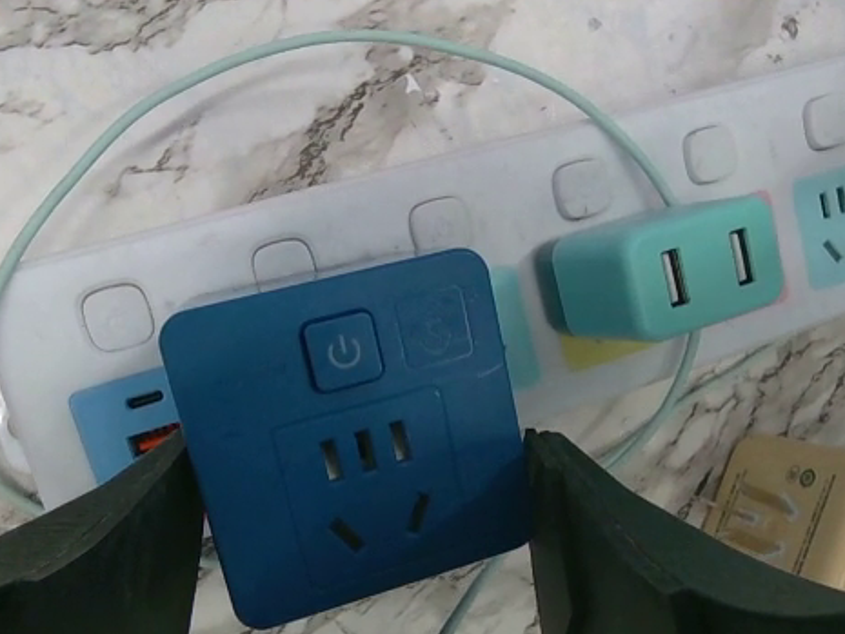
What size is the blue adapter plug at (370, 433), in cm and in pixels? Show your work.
Real span ≈ 5.7 cm
Edges: (199, 474), (510, 401)
Span in pixels = √((510 − 199)² + (474 − 401)²) = 319 px
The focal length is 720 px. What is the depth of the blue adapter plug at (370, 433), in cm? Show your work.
Depth = focal length × real span ÷ span in pixels = 720 × 5.7 ÷ 319 = 12.9 cm
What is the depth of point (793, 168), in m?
0.210
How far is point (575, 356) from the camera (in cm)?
19.9
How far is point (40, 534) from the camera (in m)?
0.091
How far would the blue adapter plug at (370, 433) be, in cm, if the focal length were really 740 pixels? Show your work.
Depth = focal length × real span ÷ span in pixels = 740 × 5.7 ÷ 319 = 13.2 cm
